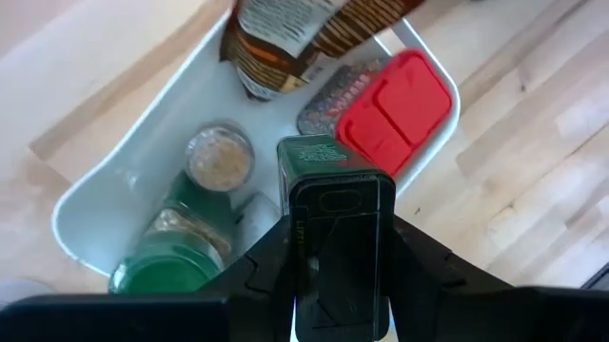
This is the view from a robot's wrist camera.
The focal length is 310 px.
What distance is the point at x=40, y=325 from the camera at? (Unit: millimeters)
It's 36 millimeters away.
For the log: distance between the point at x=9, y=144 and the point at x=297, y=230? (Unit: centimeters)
About 21.6 centimeters apart.
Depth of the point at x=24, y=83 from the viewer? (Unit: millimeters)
187 millimeters.
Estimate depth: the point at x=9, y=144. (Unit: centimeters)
Looks like 19.2 centimeters.
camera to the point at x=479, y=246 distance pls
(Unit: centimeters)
It's about 32.3 centimeters away.
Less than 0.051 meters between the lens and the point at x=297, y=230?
no
